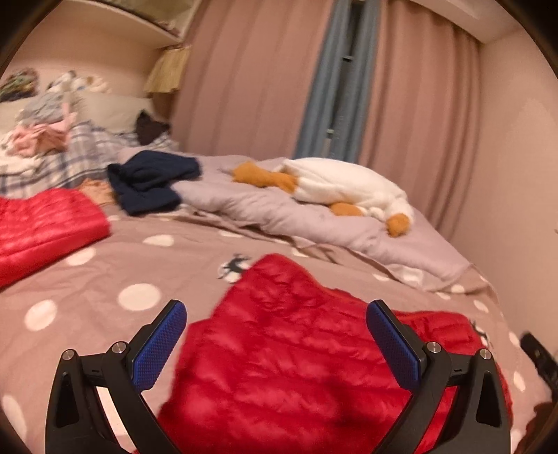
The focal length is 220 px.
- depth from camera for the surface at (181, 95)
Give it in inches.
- roughly 49.4 inches
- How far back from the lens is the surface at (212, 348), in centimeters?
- roughly 14.2 centimeters
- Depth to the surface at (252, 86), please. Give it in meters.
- roughly 1.183 meters
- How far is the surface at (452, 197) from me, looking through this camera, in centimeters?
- roughly 114.7 centimeters
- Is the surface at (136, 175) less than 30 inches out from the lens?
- yep
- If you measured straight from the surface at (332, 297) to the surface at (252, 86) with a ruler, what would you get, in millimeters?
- roughly 1479 millimeters
